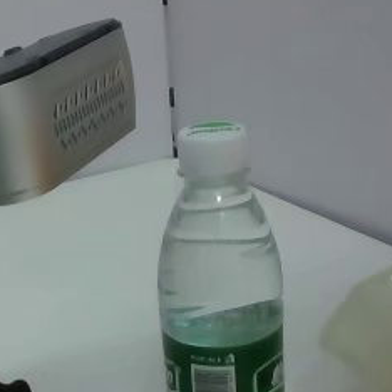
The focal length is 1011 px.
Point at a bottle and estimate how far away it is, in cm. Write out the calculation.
Pixel: (220, 339)
Opposite edges: (160, 306), (282, 300)
Apparent size = √((282 − 160)² + (306 − 300)²) = 122 px
Physical size ≈ 5.8 cm
Depth = focal length × physical size / apparent size = 1011 × 5.8 / 122 = 48.1 cm
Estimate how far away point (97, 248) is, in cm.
82.8
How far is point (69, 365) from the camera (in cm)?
64.8
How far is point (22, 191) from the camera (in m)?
0.361
